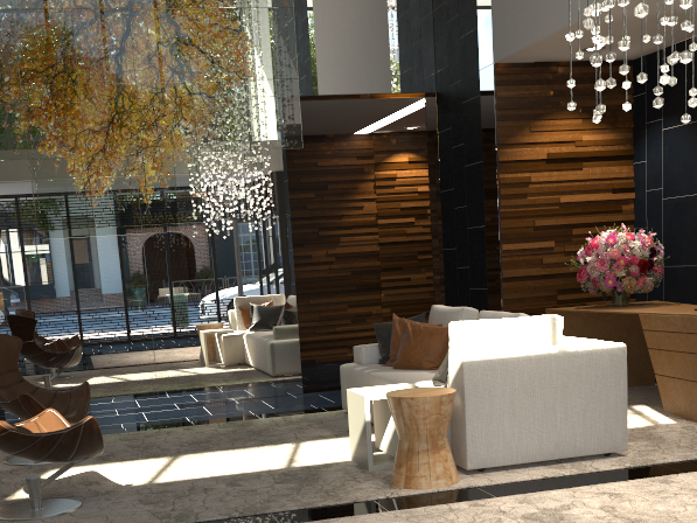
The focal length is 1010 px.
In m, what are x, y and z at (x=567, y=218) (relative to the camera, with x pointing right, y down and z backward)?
(1.92, -0.35, -9.07)

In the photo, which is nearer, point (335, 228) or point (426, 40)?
point (426, 40)

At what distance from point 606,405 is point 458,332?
3.20 ft

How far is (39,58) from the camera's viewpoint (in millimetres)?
8351

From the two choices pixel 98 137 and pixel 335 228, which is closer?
pixel 98 137

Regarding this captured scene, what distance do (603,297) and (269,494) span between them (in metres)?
4.03

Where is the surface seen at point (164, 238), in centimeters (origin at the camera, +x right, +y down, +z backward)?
(-171, -20, -949)

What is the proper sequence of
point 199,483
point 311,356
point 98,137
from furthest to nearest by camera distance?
point 311,356, point 98,137, point 199,483

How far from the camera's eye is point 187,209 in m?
8.64

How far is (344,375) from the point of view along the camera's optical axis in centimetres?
820

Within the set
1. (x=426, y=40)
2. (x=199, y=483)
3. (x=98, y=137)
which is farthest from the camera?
(x=426, y=40)

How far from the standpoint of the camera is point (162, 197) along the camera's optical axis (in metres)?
8.59

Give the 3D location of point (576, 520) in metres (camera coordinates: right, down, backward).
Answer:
(1.06, 1.19, -4.57)

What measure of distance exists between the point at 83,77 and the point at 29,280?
6.32 feet

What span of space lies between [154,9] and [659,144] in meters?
4.31

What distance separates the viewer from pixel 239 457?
6.66 metres

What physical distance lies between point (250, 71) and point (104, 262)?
2.17 metres

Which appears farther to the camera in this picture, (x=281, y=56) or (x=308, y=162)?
(x=308, y=162)

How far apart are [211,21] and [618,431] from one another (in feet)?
16.0

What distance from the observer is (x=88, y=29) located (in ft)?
27.8

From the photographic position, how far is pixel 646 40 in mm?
4575

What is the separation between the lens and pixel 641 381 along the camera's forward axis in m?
8.83

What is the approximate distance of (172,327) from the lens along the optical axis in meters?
9.49
